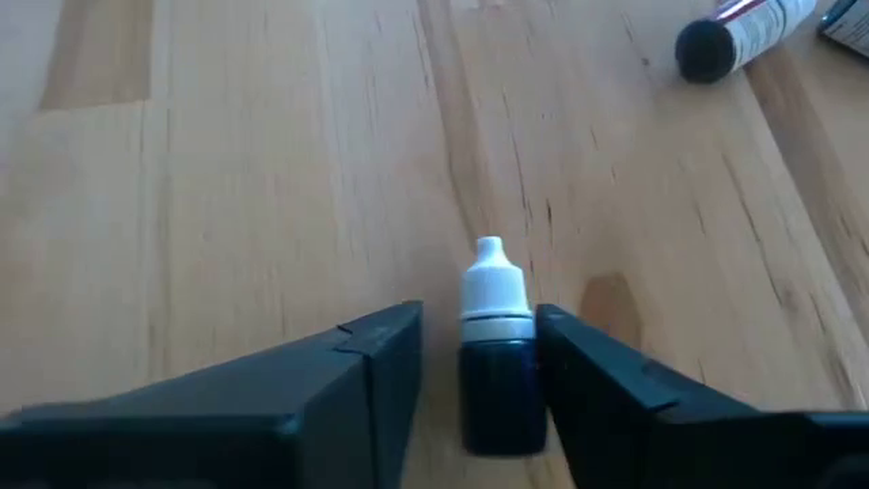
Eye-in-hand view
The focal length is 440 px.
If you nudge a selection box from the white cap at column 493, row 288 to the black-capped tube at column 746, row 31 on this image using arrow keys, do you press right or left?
Right
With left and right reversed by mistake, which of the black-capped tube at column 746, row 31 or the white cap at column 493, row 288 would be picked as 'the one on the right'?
The white cap
